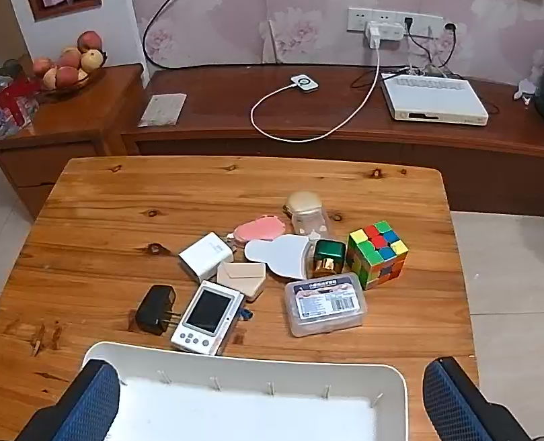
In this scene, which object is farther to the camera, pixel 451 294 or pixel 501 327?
pixel 501 327

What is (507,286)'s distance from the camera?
3.876ft

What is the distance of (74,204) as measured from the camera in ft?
1.989

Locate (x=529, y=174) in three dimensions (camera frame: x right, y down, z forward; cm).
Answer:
(86.3, -16.9, 119.9)

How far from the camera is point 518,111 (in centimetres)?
122.2

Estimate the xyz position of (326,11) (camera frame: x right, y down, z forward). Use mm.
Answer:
(177, -691, 1237)

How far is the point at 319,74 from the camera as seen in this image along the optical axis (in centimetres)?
135.3

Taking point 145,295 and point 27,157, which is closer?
point 145,295

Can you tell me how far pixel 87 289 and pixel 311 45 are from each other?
1155mm

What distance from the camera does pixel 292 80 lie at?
51.43 inches

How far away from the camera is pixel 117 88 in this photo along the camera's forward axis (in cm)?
117.7

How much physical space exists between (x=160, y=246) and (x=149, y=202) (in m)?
0.089

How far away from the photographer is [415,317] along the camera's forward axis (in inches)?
18.15

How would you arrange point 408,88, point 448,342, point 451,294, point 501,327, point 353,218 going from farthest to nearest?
1. point 408,88
2. point 501,327
3. point 353,218
4. point 451,294
5. point 448,342

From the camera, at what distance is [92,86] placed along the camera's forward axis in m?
1.205

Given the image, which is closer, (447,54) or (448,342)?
(448,342)

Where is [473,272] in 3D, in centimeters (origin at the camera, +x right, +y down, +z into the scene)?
(65.2, 16.0, 122.8)

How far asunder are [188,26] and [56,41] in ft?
1.552

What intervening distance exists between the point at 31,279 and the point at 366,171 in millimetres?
522

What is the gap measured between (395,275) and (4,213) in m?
1.625

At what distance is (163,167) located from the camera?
649mm

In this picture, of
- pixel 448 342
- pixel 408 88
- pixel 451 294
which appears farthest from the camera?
pixel 408 88

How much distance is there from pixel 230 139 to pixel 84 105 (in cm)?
46.2
